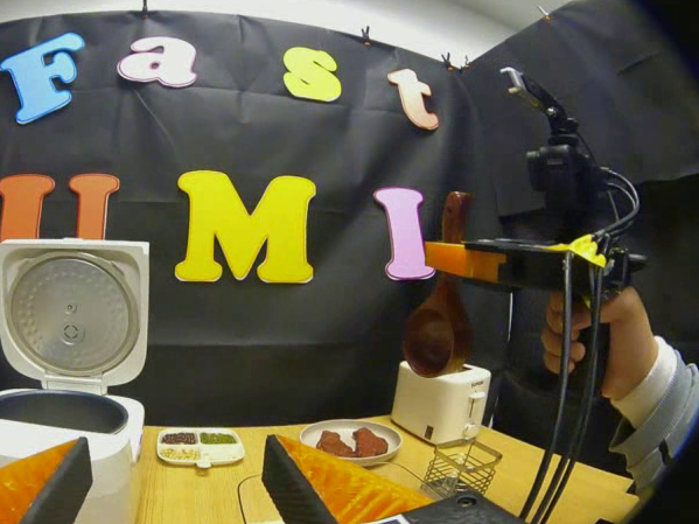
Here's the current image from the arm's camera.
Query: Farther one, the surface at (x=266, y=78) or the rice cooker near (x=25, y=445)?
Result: The surface at (x=266, y=78)
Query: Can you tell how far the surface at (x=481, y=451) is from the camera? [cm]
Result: 65.4 cm
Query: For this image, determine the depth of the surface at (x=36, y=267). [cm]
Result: 38.5 cm
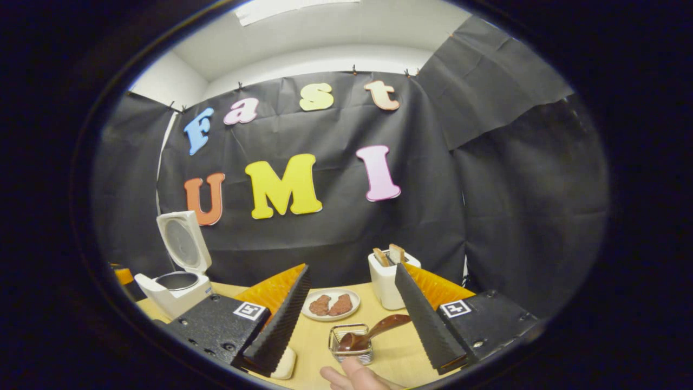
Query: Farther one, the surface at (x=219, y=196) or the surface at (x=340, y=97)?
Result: The surface at (x=340, y=97)
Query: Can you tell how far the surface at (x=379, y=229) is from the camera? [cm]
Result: 81.3 cm
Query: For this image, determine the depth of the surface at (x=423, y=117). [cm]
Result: 89.2 cm
